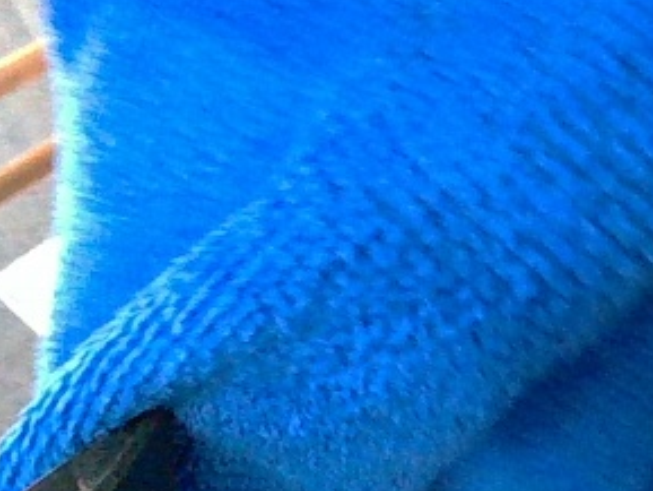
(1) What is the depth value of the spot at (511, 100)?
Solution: 7.3 cm
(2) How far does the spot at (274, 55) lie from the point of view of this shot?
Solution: 9.0 cm
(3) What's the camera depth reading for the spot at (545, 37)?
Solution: 7.2 cm
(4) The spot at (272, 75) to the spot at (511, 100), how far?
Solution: 2.7 cm
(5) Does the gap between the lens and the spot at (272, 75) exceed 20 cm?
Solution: no
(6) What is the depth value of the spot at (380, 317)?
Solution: 8.2 cm
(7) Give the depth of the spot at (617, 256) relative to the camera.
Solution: 7.1 cm
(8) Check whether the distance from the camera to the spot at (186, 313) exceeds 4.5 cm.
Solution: yes
